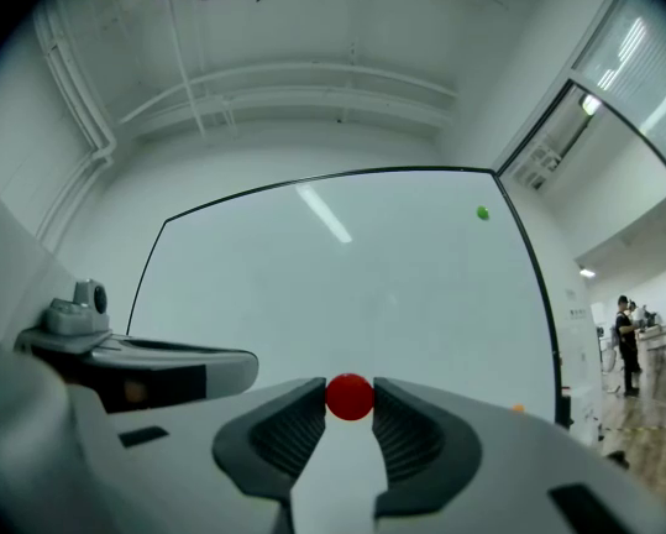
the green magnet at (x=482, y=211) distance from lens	33 centimetres
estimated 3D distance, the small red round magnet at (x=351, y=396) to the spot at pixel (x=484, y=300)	31 centimetres
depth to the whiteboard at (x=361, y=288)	33 centimetres
